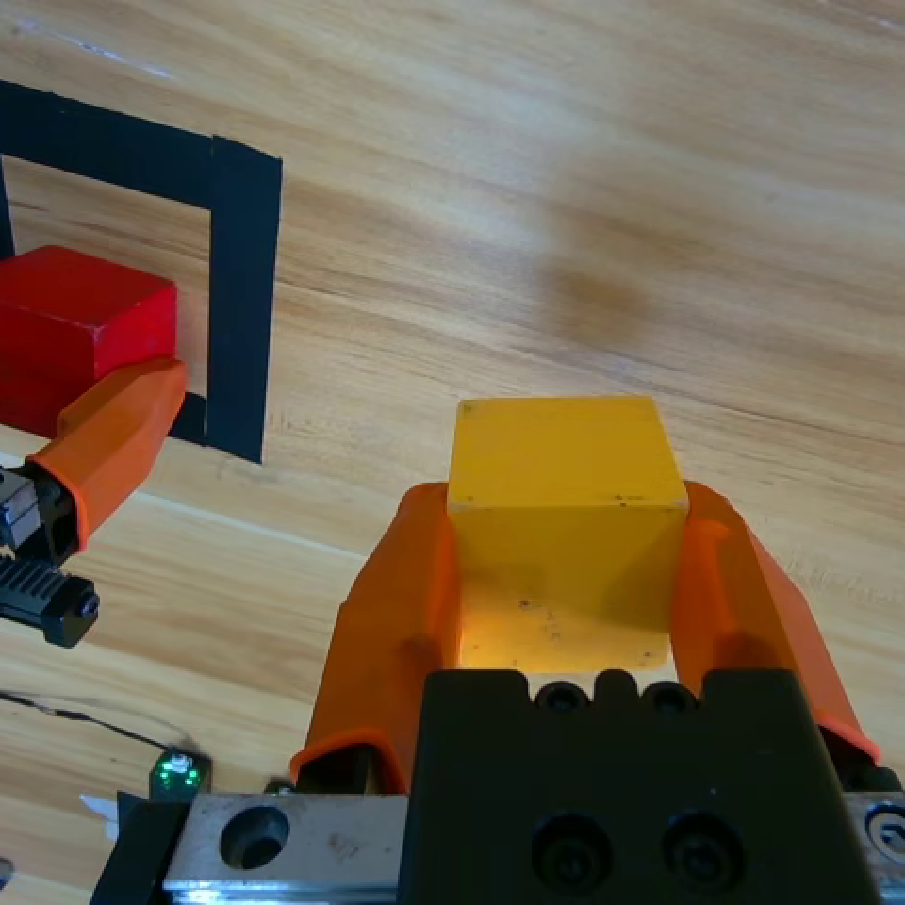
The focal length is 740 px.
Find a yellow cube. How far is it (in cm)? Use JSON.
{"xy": [566, 494], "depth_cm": 12.8}
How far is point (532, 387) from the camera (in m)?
0.226
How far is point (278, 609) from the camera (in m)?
0.291
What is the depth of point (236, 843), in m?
0.078
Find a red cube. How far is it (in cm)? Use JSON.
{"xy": [48, 319], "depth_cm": 18.8}
